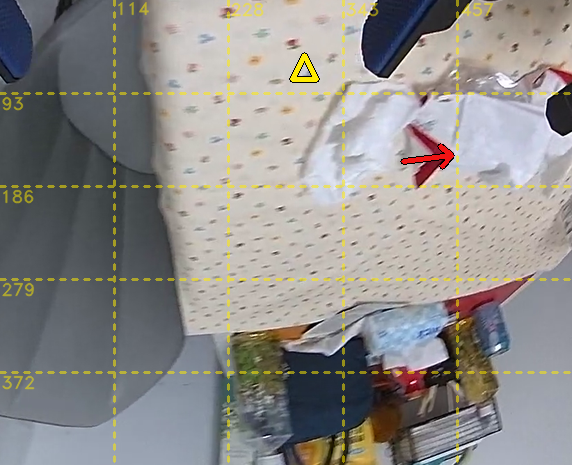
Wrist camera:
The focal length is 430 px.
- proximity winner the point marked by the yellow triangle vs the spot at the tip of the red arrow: The point marked by the yellow triangle
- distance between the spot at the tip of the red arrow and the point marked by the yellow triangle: 14.1 centimetres
